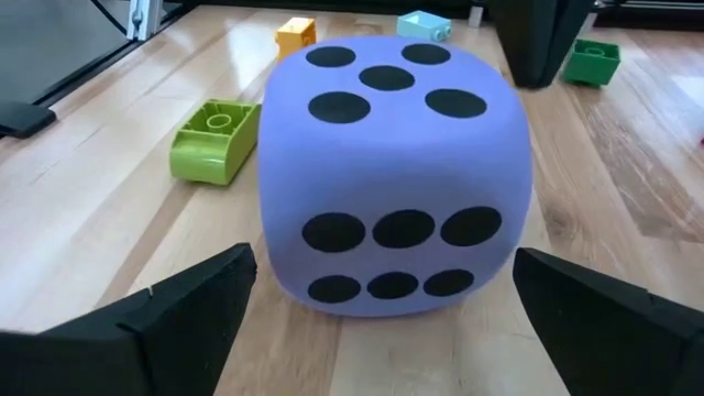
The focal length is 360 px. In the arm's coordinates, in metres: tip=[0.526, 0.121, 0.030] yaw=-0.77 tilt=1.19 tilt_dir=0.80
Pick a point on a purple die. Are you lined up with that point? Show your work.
Purple die: at (394, 138)
Where the gripper would land if lowered vertically: (387, 260)
Gap right in the picture ≈ 0.000 m
Gap up in the picture ≈ 0.006 m
Picture right, in the arm's axes = (cos(yaw), sin(yaw)) = (cos(-0.77), sin(-0.77)) = (0.718, -0.696)
Picture up, in the arm's axes = (-sin(yaw), cos(yaw)) = (0.696, 0.718)
Move = gap right × picture right + gap up × picture up = 0.000 × (0.718, -0.696) + 0.006 × (0.696, 0.718) = (0.004, 0.004) m
New position = tip + move = (0.526, 0.121) + (0.004, 0.004) = (0.530, 0.125) m
Distance to move = √(0.004² + 0.004²) = 0.006 m
Lined up (within 0.02 m)? 0.006 < 0.02, so yes
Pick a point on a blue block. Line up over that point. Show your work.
Blue block: at (421, 25)
Where the gripper would land if lowered vertically: (387, 260)
Gap right in the picture ≈ 0.052 m
Gap up in the picture ≈ 0.276 m
Picture right, in the arm's axes = (cos(yaw), sin(yaw)) = (cos(-0.77), sin(-0.77)) = (0.718, -0.696)
Picture up, in the arm's axes = (-sin(yaw), cos(yaw)) = (0.696, 0.718)
Move = gap right × picture right + gap up × picture up = 0.052 × (0.718, -0.696) + 0.276 × (0.696, 0.718) = (0.229, 0.162) m
New position = tip + move = (0.526, 0.121) + (0.229, 0.162) = (0.755, 0.283) m
Distance to move = √(0.229² + 0.162²) = 0.281 m
Lined up to begin with (within 0.02 m)? 0.281 ≥ 0.02, so no
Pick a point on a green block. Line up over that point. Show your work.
Green block: at (213, 143)
Where the gripper would land if lowered vertically: (387, 260)
Gap right in the picture ≈ -0.082 m
Gap up in the picture ≈ 0.088 m
Picture right, in the arm's axes = (cos(yaw), sin(yaw)) = (cos(-0.77), sin(-0.77)) = (0.718, -0.696)
Picture up, in the arm's axes = (-sin(yaw), cos(yaw)) = (0.696, 0.718)
Move = gap right × picture right + gap up × picture up = -0.082 × (0.718, -0.696) + 0.088 × (0.696, 0.718) = (0.002, 0.120) m
New position = tip + move = (0.526, 0.121) + (0.002, 0.120) = (0.528, 0.241) m
Distance to move = √(0.002² + 0.120²) = 0.120 m
Lined up to begin with (within 0.02 m)? 0.120 ≥ 0.02, so no
